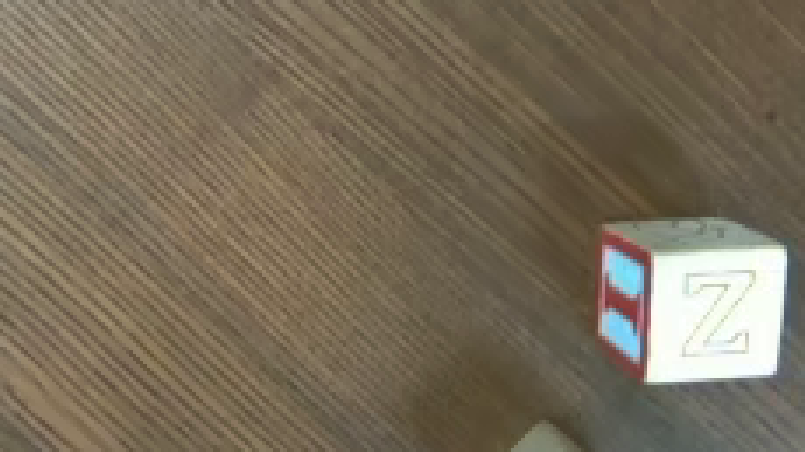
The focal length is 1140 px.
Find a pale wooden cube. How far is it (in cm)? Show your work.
Pixel: (691, 299)
Endpoints: (600, 301), (785, 301)
Size in pixels = 785 - 600 = 185 px
Real size ≈ 3.9 cm
Distance from the camera = focal length * real size / size in pixels = 1140 * 3.9 / 185 = 24.0 cm
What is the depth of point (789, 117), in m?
0.268
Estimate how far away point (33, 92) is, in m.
0.251
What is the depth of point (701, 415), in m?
0.284
